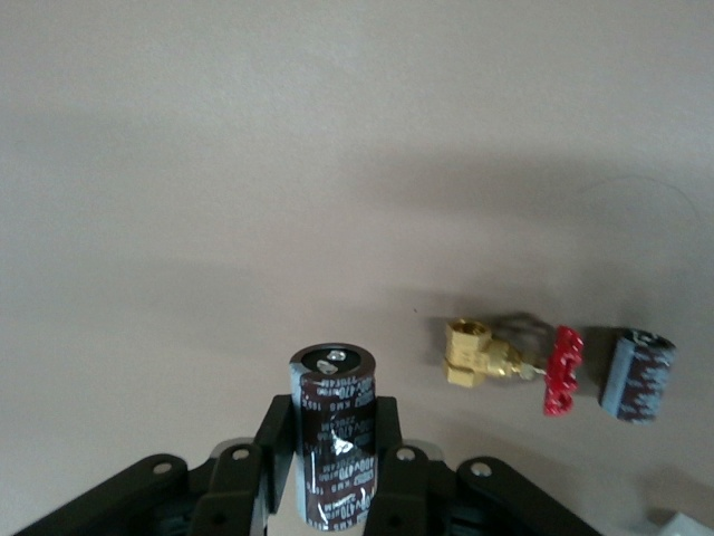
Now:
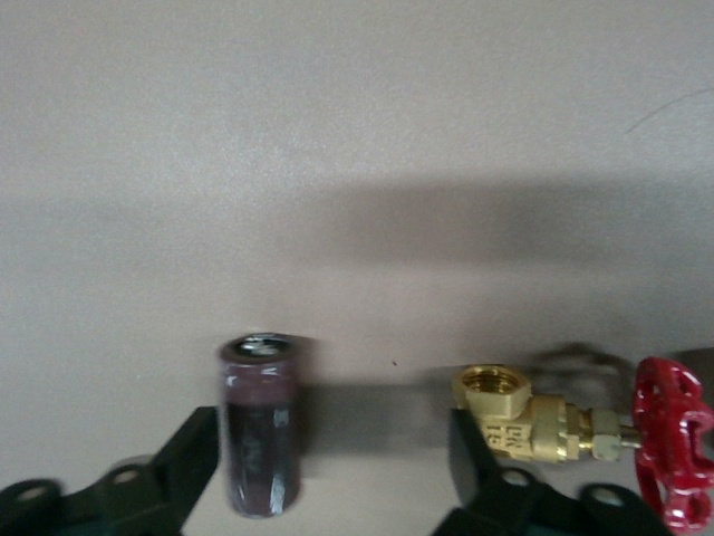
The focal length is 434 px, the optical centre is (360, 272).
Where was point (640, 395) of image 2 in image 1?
[552, 346]
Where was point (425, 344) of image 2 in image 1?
[434, 302]
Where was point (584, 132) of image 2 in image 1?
[546, 189]
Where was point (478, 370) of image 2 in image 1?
[462, 321]
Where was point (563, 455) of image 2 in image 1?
[503, 373]
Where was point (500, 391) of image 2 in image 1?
[473, 333]
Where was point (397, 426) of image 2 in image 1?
[410, 349]
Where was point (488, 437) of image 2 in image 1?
[462, 359]
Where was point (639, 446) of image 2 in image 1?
[544, 372]
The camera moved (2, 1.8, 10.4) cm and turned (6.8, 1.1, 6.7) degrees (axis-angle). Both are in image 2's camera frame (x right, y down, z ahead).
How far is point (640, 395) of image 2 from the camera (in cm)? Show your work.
Match in image 1: (552, 346)
Lens distortion: small
Without the rotation = (552, 346) rotated by (-6.8, -1.1, -6.7) degrees = (557, 376)
Parallax in x = 557 - 640 = -83 px
Pixels from centre = 557 - 360 = 197 px
Depth = (focal length * move right - pixels from centre * move ahead) / parallax = (434 * 2 - 197 * 10.4) / (-83) = (868 - 2048.8) / (-83) = -1180.8 / (-83) = 14.2 cm
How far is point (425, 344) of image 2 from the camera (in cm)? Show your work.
Match in image 1: (434, 302)
Lens distortion: small
Without the rotation = (434, 302) rotated by (-6.8, -1.1, -6.7) degrees = (433, 346)
Parallax in x = 433 - 425 = 8 px, too small to triangulate
Estimated depth ≈ 16.6 cm
